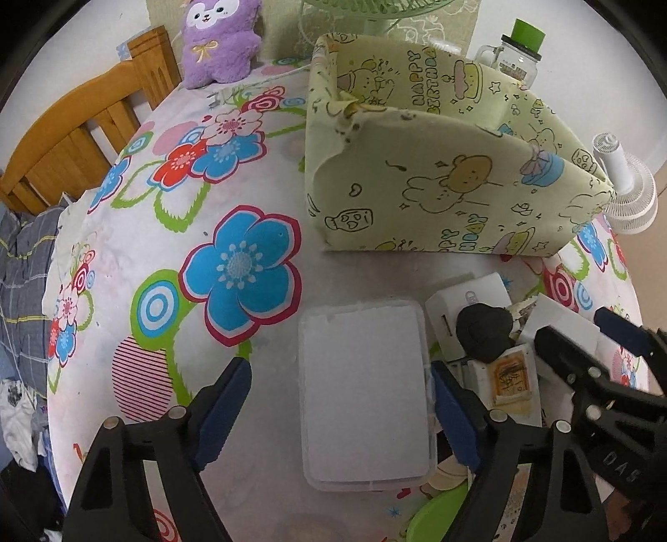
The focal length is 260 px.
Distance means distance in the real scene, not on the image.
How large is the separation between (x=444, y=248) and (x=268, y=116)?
224 millimetres

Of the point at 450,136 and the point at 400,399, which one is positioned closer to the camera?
the point at 450,136

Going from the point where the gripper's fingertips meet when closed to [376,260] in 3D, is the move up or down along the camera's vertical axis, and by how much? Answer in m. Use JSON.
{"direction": "up", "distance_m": 0.054}

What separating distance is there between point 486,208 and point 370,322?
0.272ft

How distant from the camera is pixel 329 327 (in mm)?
112

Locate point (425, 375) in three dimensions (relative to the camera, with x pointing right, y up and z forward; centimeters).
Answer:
(3.6, -3.4, 9.7)

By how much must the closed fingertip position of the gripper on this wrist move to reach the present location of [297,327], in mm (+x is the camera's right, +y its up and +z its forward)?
(-22, 15, 12)

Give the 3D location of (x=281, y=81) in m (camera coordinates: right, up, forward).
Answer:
(-0.077, 0.291, 0.260)

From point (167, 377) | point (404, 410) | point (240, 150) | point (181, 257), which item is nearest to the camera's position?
point (404, 410)

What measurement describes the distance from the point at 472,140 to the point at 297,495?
0.184 meters

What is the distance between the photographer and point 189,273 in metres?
0.151

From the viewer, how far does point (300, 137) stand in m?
0.205

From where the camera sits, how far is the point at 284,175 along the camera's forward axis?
0.184 meters

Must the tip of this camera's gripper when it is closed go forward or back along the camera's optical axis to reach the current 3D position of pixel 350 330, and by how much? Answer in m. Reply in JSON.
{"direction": "back", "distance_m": 0.021}

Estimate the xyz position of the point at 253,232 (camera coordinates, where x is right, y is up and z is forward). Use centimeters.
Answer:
(-5.7, 4.0, 16.4)

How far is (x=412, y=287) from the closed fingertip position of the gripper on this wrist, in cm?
6.5

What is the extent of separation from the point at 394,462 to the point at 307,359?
2.28 inches

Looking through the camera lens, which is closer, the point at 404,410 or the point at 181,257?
the point at 404,410

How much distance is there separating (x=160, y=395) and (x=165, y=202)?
154mm

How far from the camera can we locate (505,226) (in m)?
0.124

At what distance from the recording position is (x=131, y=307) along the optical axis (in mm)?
140

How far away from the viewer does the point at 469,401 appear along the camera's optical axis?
2.98 inches

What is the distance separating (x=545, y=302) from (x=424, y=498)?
14.4 centimetres

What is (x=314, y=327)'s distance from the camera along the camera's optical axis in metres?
0.114

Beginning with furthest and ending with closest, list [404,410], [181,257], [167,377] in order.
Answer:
1. [181,257]
2. [167,377]
3. [404,410]

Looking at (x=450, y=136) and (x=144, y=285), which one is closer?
(x=450, y=136)

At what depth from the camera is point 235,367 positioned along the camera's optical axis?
0.095 m
